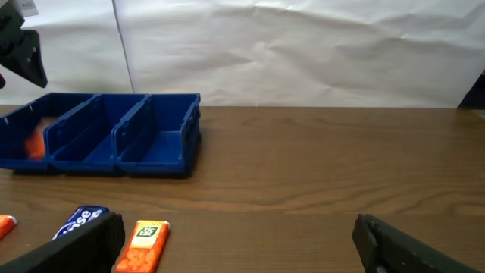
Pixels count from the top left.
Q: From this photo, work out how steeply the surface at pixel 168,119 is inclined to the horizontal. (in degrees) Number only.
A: 84
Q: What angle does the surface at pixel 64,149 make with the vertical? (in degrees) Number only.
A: 7
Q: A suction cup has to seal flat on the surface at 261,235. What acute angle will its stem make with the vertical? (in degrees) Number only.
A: 0
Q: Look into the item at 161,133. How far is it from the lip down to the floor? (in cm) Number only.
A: 7.9
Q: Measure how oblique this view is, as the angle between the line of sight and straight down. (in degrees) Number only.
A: 60
